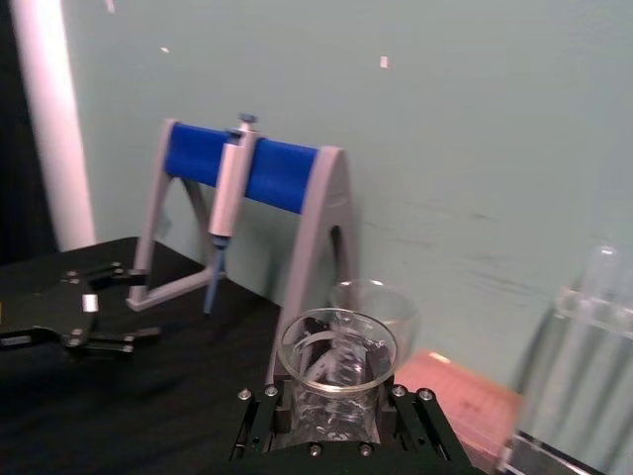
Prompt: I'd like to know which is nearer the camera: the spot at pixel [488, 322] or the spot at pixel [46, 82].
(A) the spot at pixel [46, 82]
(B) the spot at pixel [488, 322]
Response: B

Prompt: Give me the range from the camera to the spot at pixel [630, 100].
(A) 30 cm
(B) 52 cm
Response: A

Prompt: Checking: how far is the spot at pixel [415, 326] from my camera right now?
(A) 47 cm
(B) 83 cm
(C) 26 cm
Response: A

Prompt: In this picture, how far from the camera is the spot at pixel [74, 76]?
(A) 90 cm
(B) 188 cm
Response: A

